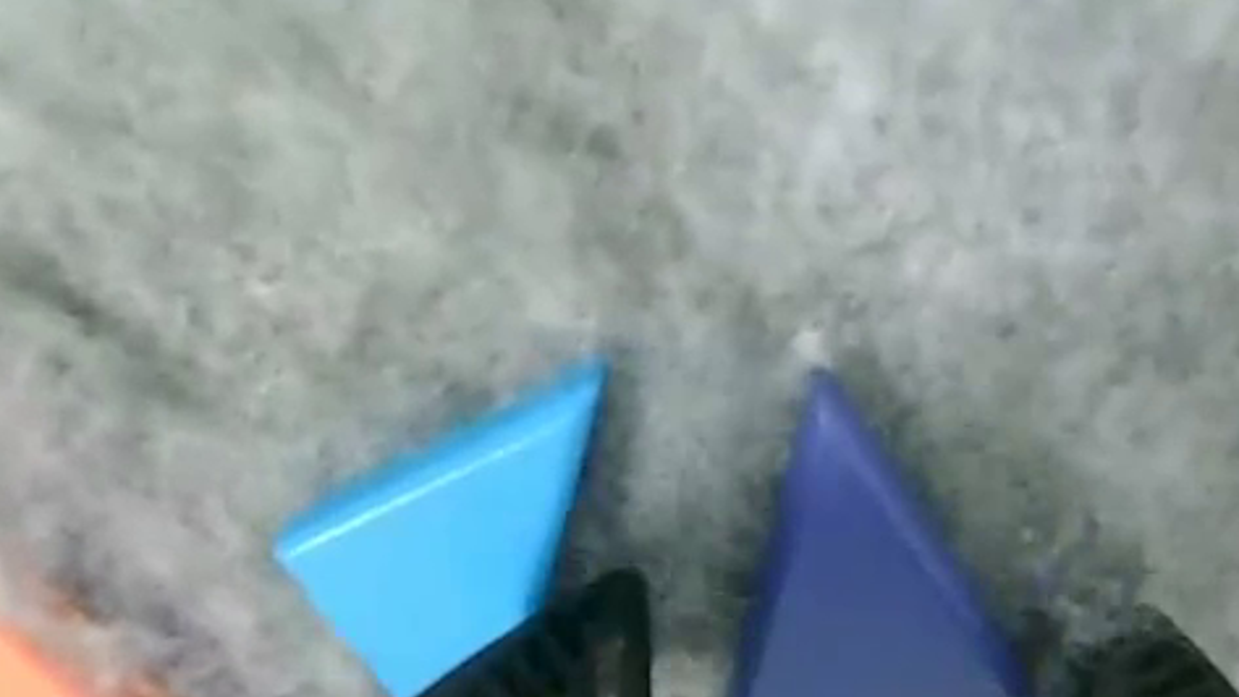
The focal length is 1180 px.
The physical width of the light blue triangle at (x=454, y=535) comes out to 0.018 metres.
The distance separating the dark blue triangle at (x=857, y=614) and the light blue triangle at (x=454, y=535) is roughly 0.037 metres.
